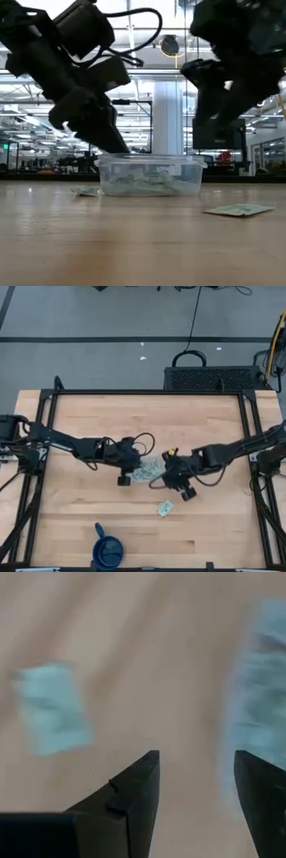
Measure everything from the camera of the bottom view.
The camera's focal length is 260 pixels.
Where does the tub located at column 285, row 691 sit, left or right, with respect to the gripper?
Right.
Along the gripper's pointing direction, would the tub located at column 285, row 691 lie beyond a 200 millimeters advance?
No.
